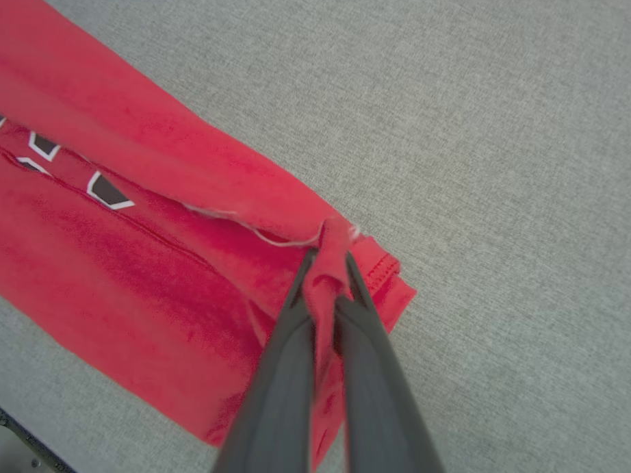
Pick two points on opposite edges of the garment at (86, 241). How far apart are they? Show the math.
Actual span ≈ 13.6 cm
Endpoints: (33, 319), (182, 106)
Apparent span = √((182 − 33)² + (319 − 106)²) = 260 px
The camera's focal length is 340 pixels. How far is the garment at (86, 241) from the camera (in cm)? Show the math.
Depth = focal length × actual span / apparent span = 340 × 13.6 / 260 = 17.8 cm
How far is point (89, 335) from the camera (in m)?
0.165
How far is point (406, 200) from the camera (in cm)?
17.4
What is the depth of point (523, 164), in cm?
17.6
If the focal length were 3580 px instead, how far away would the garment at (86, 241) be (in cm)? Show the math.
Depth = focal length × actual span / apparent span = 3580 × 13.6 / 260 = 187.3 cm
